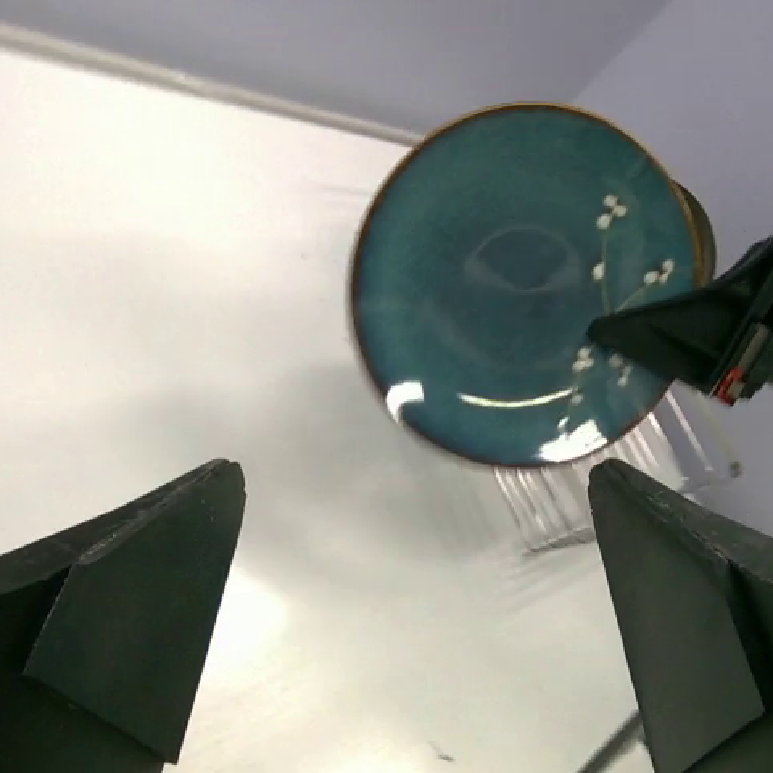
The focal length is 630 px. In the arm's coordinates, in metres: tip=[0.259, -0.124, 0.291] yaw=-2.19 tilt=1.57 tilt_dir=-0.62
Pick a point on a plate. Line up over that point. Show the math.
Plate: pixel (501, 306)
Where the gripper would land: (118, 703)
Error right in the picture ~ 0.127 m
Error up in the picture ~ 0.220 m
Picture right, in the arm's axes = (cos(yaw), sin(yaw)) = (cos(-2.19), sin(-2.19)) = (-0.580, -0.814)
Picture up, in the arm's axes = (-sin(yaw), cos(yaw)) = (0.814, -0.580)
Move = error right * picture right + error up * picture up = 0.127 * (-0.580, -0.814) + 0.220 * (0.814, -0.580) = (0.105, -0.231) m
Goal = tip + move = (0.259, -0.124) + (0.105, -0.231) = (0.364, -0.355) m
Distance to move = sqrt(0.105**2 + (-0.231)**2) = 0.254 m
Lined up already (within 0.02 m)? 0.254 >= 0.02, so no
